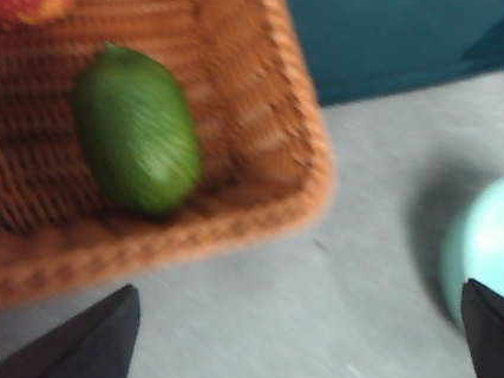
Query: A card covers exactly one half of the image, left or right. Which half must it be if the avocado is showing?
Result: right
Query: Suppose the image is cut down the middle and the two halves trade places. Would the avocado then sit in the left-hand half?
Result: no
